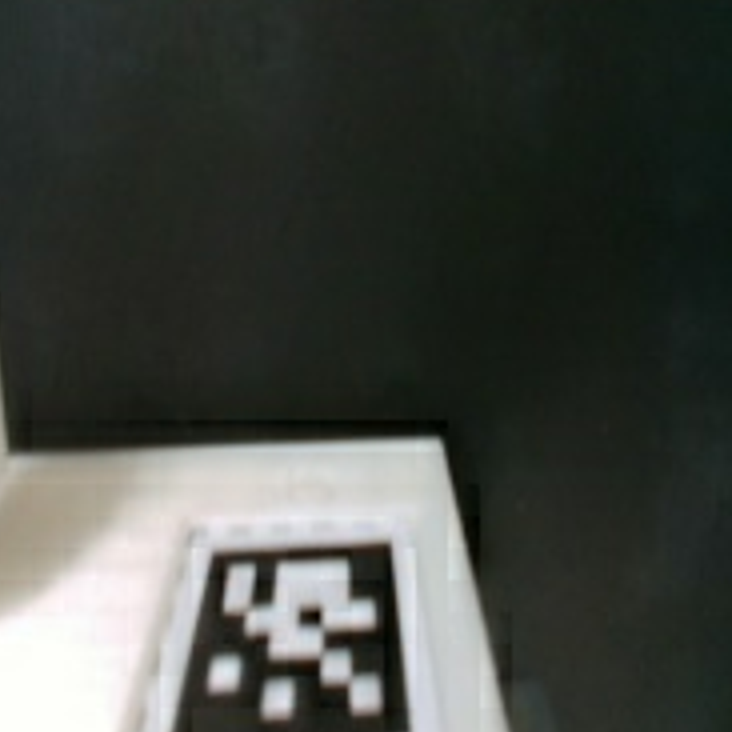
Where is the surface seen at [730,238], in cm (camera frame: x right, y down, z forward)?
(5.1, -1.0, 8.9)

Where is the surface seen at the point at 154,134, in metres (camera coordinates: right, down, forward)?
(-0.028, -0.017, 0.084)

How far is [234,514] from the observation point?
0.076 m

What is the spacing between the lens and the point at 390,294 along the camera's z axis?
89 millimetres

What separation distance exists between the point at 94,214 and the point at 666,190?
0.256 feet

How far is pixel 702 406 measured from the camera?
0.307ft

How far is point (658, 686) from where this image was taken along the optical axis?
0.101 metres

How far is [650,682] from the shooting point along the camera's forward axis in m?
0.101

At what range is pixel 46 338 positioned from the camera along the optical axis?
0.289 feet

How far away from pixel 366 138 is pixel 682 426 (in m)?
0.052

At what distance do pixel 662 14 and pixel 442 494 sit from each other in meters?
0.046

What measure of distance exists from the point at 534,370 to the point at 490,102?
23 millimetres

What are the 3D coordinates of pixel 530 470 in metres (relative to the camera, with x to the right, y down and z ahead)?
(0.024, 0.009, 0.094)

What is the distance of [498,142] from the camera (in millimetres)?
86

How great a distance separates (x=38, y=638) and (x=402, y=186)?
53 millimetres

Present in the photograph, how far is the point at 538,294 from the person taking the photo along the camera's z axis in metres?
0.090

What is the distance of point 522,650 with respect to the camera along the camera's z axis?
0.326 feet
